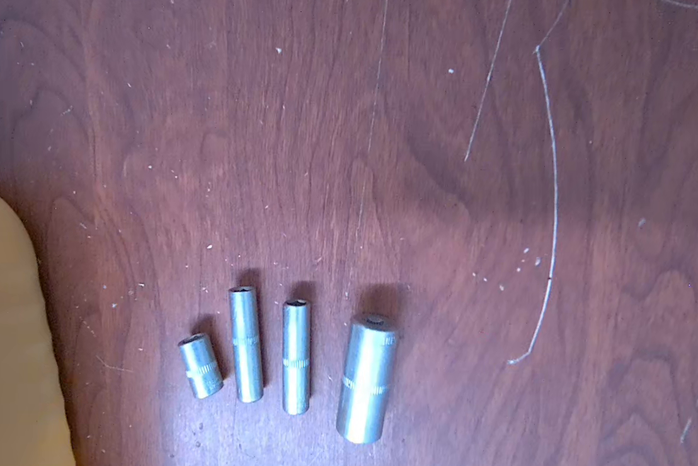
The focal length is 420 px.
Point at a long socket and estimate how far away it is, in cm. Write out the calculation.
Pixel: (246, 323)
Edges: (242, 286), (251, 402)
Apparent size = sqrt((251 - 242)^2 + (402 - 286)^2) = 116 px
Real size ≈ 4.8 cm
Distance = focal length * real size / apparent size = 420 * 4.8 / 116 = 17.4 cm
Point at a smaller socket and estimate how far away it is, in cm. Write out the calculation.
Pixel: (203, 376)
Edges: (191, 336), (210, 395)
Apparent size = sqrt((210 - 191)^2 + (395 - 336)^2) = 62 px
Real size ≈ 2.5 cm
Distance = focal length * real size / apparent size = 420 * 2.5 / 62 = 16.9 cm
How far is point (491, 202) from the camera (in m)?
0.17
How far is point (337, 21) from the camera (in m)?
0.16
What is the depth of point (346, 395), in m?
0.17
